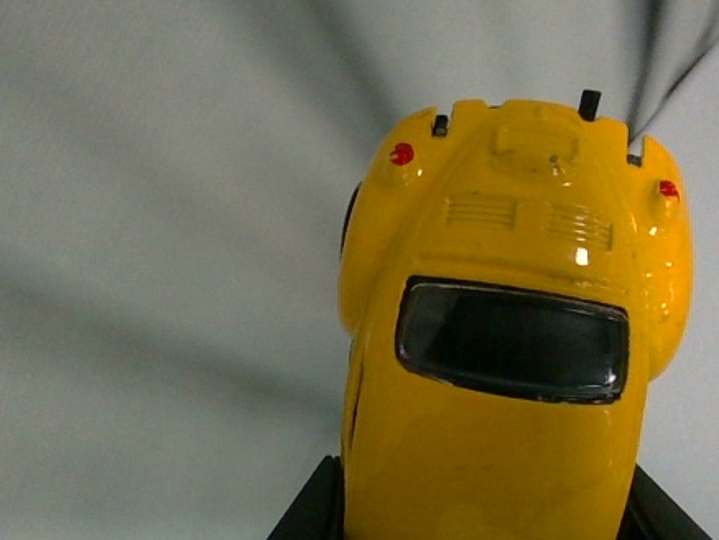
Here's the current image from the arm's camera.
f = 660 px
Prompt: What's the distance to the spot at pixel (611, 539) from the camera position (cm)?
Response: 7.6 cm

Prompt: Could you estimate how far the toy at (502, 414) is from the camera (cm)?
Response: 7.1 cm

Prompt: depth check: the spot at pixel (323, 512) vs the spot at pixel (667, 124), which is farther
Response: the spot at pixel (667, 124)

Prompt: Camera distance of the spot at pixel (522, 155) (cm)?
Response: 7.7 cm

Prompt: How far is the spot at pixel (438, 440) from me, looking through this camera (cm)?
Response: 7.3 cm

